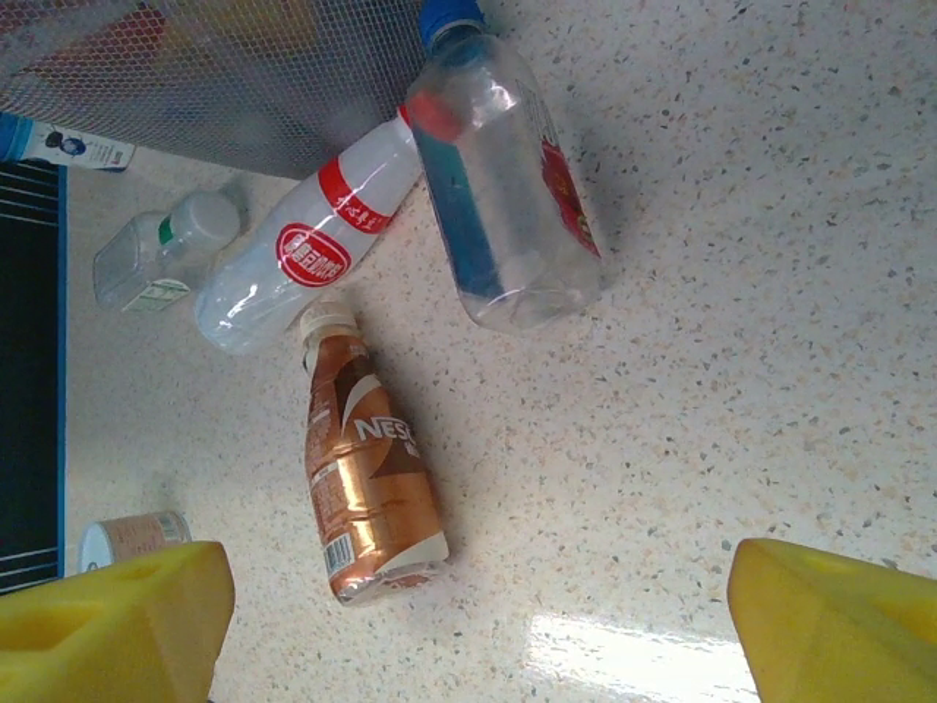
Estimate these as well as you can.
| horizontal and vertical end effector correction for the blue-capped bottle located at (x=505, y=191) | Right: 1.1 centimeters and up: 3.2 centimeters |
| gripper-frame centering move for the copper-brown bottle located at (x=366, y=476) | Left: 5.1 centimeters and down: 9.7 centimeters |
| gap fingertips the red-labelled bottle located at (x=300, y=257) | 26.4 centimeters |
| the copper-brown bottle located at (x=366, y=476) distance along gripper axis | 14.8 centimeters |
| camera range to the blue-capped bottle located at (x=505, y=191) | 21.8 centimeters |
